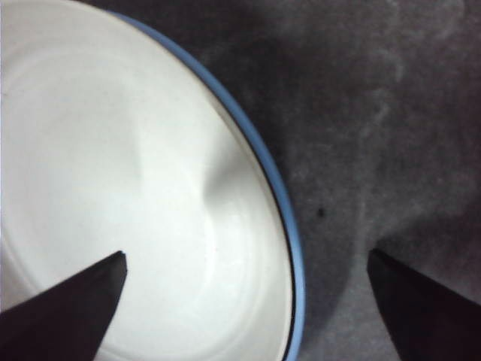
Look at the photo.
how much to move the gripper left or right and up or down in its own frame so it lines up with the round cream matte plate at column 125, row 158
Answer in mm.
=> The gripper should go 58 millimetres to the left and 23 millimetres up.
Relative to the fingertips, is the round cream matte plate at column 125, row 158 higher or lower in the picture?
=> In the picture, the round cream matte plate at column 125, row 158 appears higher than the fingertips.
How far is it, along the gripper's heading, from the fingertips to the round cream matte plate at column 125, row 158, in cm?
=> Something like 4.9 centimetres.
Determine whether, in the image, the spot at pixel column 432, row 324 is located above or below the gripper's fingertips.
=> In the image, the spot at pixel column 432, row 324 is below the gripper's fingertips.
